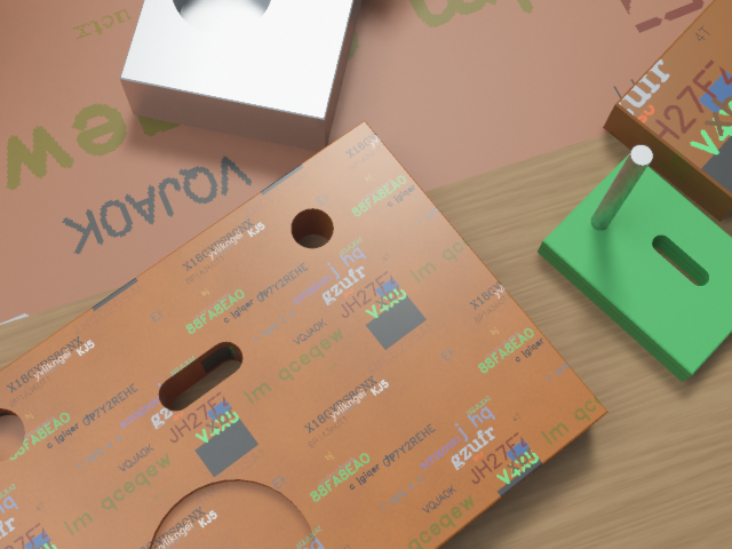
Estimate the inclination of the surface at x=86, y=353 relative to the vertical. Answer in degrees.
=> 90 degrees
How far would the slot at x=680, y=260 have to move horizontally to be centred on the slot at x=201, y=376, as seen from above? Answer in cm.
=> 16.3 cm
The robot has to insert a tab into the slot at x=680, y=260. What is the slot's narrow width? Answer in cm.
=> 0.7 cm
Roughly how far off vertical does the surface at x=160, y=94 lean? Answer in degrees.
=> 0 degrees
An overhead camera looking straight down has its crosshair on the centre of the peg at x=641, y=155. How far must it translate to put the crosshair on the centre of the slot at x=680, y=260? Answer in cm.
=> 3.0 cm
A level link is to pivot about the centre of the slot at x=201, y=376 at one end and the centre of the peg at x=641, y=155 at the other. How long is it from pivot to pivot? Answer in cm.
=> 14.3 cm
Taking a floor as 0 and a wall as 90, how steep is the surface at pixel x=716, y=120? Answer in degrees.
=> 0 degrees
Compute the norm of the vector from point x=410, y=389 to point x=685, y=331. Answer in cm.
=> 9.6 cm
